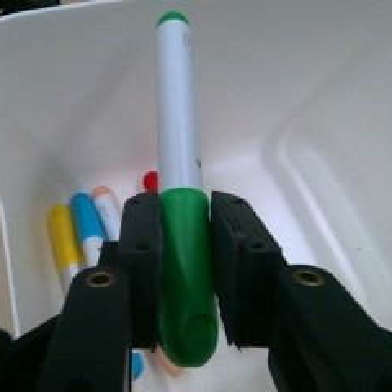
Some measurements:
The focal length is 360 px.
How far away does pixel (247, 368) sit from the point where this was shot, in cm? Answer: ~23.2 cm
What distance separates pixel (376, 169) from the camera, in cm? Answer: ~26.3 cm
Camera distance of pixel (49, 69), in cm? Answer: ~16.3 cm
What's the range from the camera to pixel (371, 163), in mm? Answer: ~265 mm
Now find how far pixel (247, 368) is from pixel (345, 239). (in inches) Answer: ~4.8 in
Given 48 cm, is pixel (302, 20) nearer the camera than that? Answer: Yep
